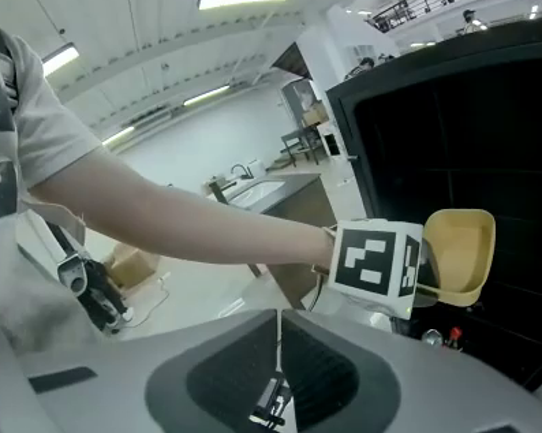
In terms of depth, which comes first from the camera: the point at column 176, row 96 or the container at pixel column 459, row 253? -> The container at pixel column 459, row 253 is closer.
In terms of depth, which comes first from the camera: the point at column 392, row 232 or the point at column 296, row 96? -> The point at column 392, row 232 is closer.
In terms of depth, which comes first from the camera: the point at column 412, row 247 or the point at column 444, row 282? -> The point at column 412, row 247 is closer.
In terms of depth, which comes first from the camera: the point at column 265, row 155 or the point at column 384, row 262? -> The point at column 384, row 262 is closer.
In the actual world, the point at column 444, row 282 is how far from the container at pixel column 459, row 253? -> My estimate is 0.057 metres.
